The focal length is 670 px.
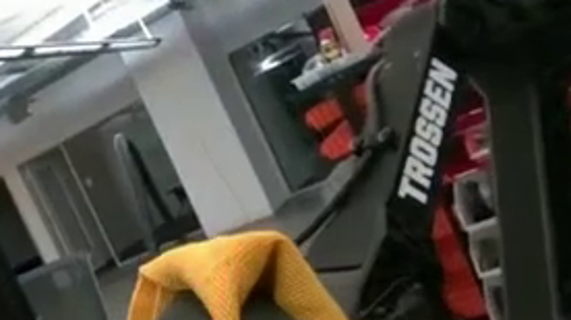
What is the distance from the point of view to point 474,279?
90.49 inches

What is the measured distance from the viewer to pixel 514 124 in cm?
46.5

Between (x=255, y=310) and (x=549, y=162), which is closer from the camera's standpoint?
(x=255, y=310)

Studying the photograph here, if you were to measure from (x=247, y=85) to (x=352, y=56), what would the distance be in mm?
2908

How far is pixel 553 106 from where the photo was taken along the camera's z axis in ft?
1.518

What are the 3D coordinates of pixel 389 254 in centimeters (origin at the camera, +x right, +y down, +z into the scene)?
(5.1, 4.9, 35.4)

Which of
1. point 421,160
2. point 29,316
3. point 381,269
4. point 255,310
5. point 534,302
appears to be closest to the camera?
point 255,310

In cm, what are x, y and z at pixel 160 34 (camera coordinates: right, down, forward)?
(-100.9, -100.8, 533.6)

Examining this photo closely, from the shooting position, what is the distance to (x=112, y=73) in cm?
517.4

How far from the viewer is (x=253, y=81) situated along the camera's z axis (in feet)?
17.582

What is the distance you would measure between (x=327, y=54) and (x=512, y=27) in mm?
2249

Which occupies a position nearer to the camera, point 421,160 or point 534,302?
point 421,160

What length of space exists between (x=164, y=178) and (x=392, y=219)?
497.4cm

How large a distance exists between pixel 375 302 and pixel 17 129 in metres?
5.157

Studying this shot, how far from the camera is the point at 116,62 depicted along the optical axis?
5181mm

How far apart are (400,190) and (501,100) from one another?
133mm

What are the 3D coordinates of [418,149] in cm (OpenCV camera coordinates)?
(7.1, -0.5, 39.3)

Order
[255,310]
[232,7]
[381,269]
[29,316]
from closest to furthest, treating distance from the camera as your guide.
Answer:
1. [255,310]
2. [381,269]
3. [29,316]
4. [232,7]

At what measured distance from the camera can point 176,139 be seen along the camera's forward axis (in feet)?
17.429

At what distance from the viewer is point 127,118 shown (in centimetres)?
518.1

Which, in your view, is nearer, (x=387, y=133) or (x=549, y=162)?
(x=387, y=133)

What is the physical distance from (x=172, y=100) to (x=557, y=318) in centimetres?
503.8

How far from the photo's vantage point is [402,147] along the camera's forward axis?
0.390 metres
